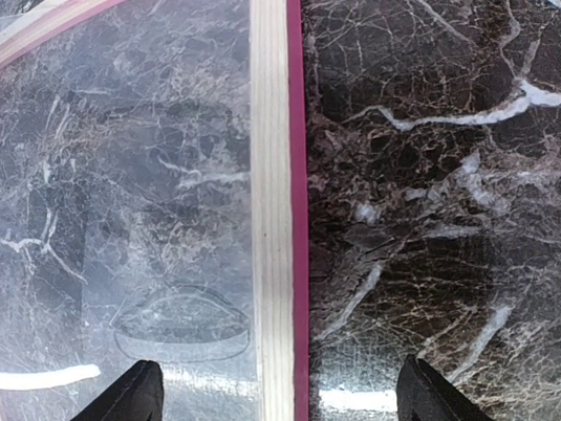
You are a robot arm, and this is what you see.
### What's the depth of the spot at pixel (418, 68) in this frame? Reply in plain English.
Looking through the camera, the spot at pixel (418, 68) is about 12.3 cm away.

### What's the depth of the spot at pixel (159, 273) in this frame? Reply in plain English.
Looking through the camera, the spot at pixel (159, 273) is about 16.6 cm away.

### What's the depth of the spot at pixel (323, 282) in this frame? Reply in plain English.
Looking through the camera, the spot at pixel (323, 282) is about 13.8 cm away.

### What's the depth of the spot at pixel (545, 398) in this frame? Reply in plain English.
Looking through the camera, the spot at pixel (545, 398) is about 10.5 cm away.

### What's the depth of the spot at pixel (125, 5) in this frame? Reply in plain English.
Looking through the camera, the spot at pixel (125, 5) is about 17.4 cm away.

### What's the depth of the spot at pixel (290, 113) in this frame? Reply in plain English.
Looking through the camera, the spot at pixel (290, 113) is about 13.7 cm away.

